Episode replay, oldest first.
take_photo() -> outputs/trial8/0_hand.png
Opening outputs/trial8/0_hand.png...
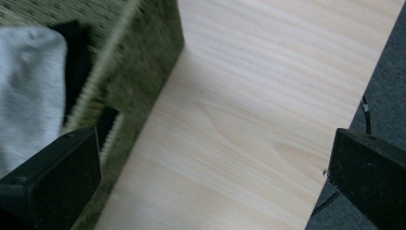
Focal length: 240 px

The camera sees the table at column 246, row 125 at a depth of 0.23 meters.
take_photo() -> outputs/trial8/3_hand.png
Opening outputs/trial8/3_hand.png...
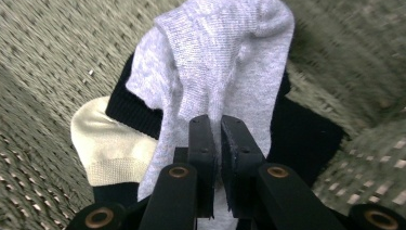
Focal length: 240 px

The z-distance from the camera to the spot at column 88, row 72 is 0.19 meters.
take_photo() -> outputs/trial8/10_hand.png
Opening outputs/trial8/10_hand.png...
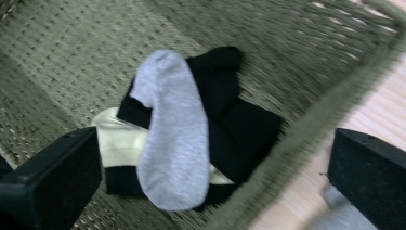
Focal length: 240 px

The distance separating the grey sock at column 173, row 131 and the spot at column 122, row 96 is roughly 0.10 meters.
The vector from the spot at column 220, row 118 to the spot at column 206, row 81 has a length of 0.04 meters.
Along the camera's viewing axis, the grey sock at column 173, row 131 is 0.22 meters out.
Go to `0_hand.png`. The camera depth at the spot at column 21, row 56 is 0.18 meters.
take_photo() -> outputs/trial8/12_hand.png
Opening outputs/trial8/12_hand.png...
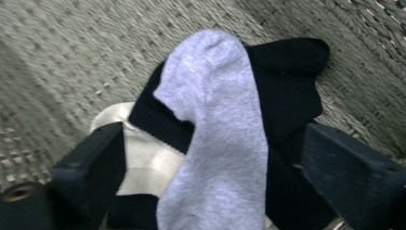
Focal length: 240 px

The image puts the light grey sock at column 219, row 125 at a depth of 0.14 meters.
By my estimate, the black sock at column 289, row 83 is 0.16 meters from the camera.
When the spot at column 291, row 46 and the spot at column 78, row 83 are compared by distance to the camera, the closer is the spot at column 291, row 46.
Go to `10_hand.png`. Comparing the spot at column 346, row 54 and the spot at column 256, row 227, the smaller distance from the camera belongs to the spot at column 346, row 54.
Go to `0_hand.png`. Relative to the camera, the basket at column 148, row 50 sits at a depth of 0.16 meters.
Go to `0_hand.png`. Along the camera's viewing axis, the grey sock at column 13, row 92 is 0.18 meters out.
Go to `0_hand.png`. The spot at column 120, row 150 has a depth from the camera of 0.19 meters.
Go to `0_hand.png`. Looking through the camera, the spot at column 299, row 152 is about 0.23 meters away.
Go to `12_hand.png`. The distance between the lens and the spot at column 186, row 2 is 0.18 meters.
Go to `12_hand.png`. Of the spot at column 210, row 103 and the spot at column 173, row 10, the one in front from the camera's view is the spot at column 210, row 103.
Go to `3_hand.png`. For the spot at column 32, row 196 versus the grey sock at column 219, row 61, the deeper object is the spot at column 32, row 196.
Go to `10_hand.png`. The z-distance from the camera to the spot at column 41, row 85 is 0.29 meters.
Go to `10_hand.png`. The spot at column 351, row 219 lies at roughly 0.23 meters from the camera.
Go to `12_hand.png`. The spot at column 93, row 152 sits 0.07 meters from the camera.
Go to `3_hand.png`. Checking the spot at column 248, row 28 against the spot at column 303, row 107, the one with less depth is the spot at column 248, row 28.
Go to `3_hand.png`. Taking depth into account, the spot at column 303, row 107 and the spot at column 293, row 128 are 0.02 meters apart.
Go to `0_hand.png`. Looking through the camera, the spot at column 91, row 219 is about 0.20 meters away.
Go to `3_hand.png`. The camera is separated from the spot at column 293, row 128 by 0.16 meters.
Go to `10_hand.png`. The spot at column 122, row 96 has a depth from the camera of 0.27 meters.
